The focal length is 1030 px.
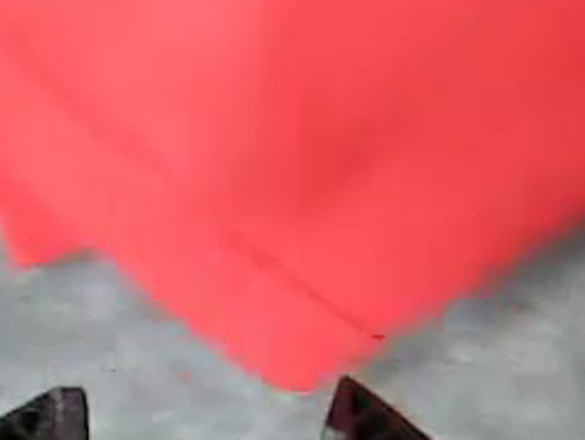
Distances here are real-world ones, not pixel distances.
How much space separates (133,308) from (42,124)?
4.2 centimetres

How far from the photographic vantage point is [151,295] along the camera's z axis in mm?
209

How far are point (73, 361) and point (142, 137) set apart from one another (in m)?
0.05

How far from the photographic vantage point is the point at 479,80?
0.21 meters

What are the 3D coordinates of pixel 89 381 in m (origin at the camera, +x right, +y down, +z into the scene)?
(-0.041, 0.033, 0.209)

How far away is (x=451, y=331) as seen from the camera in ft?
0.69

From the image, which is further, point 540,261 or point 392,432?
point 540,261

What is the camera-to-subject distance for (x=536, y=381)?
213 mm

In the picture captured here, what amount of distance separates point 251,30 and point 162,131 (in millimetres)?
26

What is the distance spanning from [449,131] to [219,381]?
0.07m

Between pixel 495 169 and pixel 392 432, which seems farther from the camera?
pixel 495 169

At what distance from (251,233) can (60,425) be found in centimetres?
9.1

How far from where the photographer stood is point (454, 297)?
0.695 feet

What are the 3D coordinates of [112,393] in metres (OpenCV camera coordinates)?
(-0.037, 0.036, 0.209)

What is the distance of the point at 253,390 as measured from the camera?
21.0 cm

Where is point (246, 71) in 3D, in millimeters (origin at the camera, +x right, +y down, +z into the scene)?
(-9, -30, 208)

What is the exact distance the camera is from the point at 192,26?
0.683ft

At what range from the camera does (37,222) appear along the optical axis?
8.18 inches

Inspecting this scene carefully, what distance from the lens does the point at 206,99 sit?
8.20 inches
